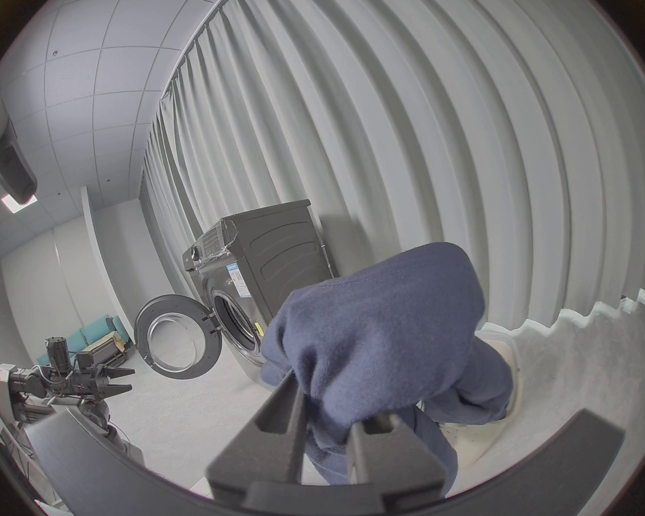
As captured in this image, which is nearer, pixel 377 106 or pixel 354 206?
pixel 377 106

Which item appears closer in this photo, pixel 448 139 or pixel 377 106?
pixel 448 139

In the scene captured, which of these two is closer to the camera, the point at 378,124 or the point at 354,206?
the point at 378,124

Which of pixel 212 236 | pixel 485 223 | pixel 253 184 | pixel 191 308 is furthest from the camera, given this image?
pixel 253 184

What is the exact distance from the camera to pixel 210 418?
2.367ft

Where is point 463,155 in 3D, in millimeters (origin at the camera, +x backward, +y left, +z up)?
(-556, -533, 393)

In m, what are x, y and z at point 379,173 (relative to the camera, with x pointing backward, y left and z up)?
(-0.804, -0.260, 0.392)

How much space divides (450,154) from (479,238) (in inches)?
13.84

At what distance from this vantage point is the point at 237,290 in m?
0.558

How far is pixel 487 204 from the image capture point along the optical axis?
59.0 centimetres

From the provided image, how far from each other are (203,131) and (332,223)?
1.385m

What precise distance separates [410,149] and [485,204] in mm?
378

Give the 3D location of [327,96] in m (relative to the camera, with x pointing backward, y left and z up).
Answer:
(-0.703, -0.023, 0.742)

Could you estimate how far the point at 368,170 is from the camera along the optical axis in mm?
792

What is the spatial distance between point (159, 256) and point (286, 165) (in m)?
4.412

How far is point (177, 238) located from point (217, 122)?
1.656 metres

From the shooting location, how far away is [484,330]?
28.17 inches

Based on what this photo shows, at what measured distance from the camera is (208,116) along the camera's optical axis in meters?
1.168

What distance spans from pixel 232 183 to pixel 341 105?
3.150 feet

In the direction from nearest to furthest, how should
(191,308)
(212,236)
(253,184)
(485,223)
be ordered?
1. (212,236)
2. (485,223)
3. (191,308)
4. (253,184)

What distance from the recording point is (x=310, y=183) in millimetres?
918

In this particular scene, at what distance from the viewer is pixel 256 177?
3.654 ft

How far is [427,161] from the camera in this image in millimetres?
655
